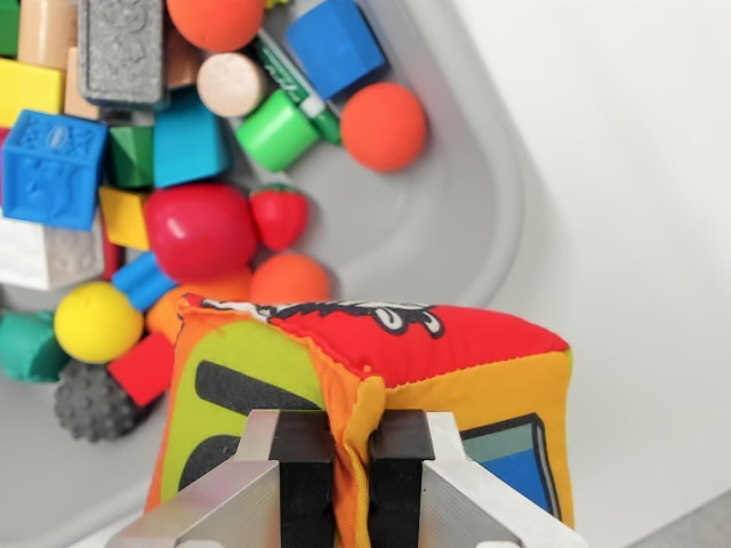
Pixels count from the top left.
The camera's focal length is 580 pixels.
1. If the orange ball seen at <384, 120> were slid to the yellow ball seen at <97, 325>, which way would it move in the image, down or up?
down
2. I need the yellow ball seen at <97, 325> at the orange ball seen at <384, 120>. Do I move it left or right in the picture?
right
3. So in this shot, is the orange ball seen at <384, 120> right or left of the red block seen at <143, 371>?
right
4. For a robot that picked up the orange ball seen at <384, 120>, which way would it carry it to reach the blue embossed cube seen at <51, 151>, left or right in the frame?
left
5. In the image, does the blue embossed cube seen at <51, 151> appear up or down from the yellow ball seen at <97, 325>?
up
6. Moving the blue embossed cube seen at <51, 151> toward the red block seen at <143, 371>: up or down, as seen in the picture?
down
